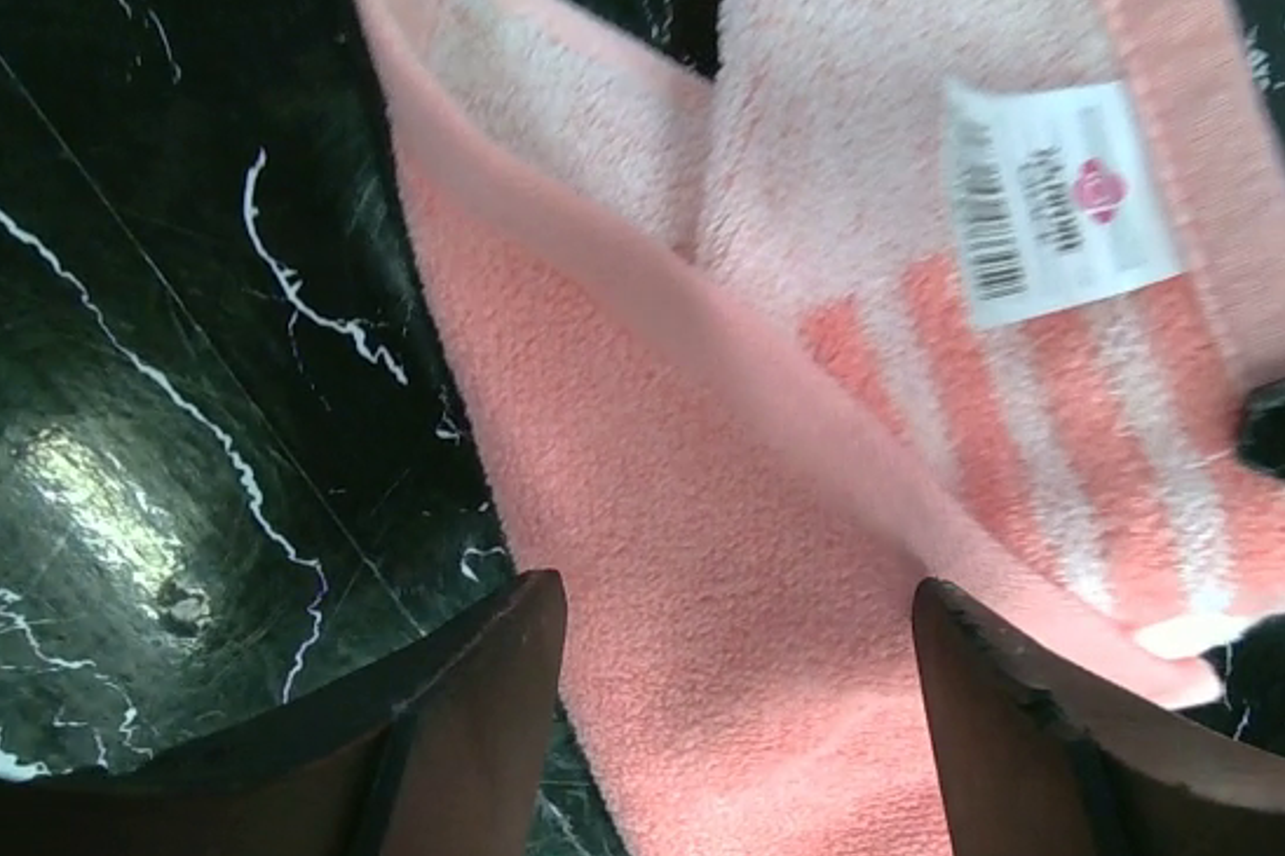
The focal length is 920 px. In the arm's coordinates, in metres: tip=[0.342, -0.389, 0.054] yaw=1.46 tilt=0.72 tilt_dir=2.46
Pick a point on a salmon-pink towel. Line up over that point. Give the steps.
Salmon-pink towel: pixel (749, 418)
Where the gripper would land: (715, 586)
Error right in the image ≈ 0.006 m
Error up in the image ≈ 0.029 m
Image right, in the arm's axes = (cos(yaw), sin(yaw)) = (cos(1.46), sin(1.46)) = (0.111, 0.994)
Image up, in the arm's axes = (-sin(yaw), cos(yaw)) = (-0.994, 0.111)
Move = error right · image right + error up · image up = 0.006 · (0.111, 0.994) + 0.029 · (-0.994, 0.111) = (-0.028, 0.009) m
Goal = tip + move = (0.342, -0.389) + (-0.028, 0.009) = (0.314, -0.380) m
Length of the move = √((-0.028)² + 0.009²) = 0.029 m
Already lined up (within 0.02 m)? 0.029 ≥ 0.02, so no
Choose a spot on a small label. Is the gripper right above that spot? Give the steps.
Small label: pixel (1061, 226)
Where the gripper would land: (715, 586)
Error right in the image ≈ 0.044 m
Error up in the image ≈ 0.060 m
Image right, in the arm's axes = (cos(yaw), sin(yaw)) = (cos(1.46), sin(1.46)) = (0.111, 0.994)
Image up, in the arm's axes = (-sin(yaw), cos(yaw)) = (-0.994, 0.111)
Move = error right · image right + error up · image up = 0.044 · (0.111, 0.994) + 0.060 · (-0.994, 0.111) = (-0.055, 0.050) m
Goal = tip + move = (0.342, -0.389) + (-0.055, 0.050) = (0.287, -0.339) m
Length of the move = √((-0.055)² + 0.050²) = 0.074 m
Lined up (within 0.02 m)? 0.074 ≥ 0.02, so no
